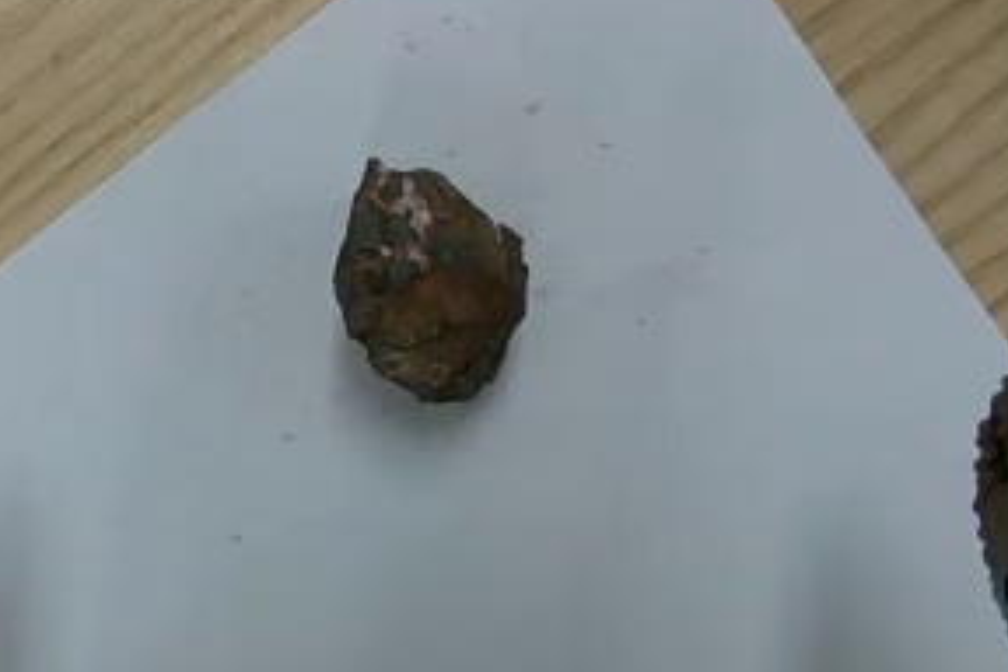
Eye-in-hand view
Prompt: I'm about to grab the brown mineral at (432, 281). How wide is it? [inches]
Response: ~0.8 inches

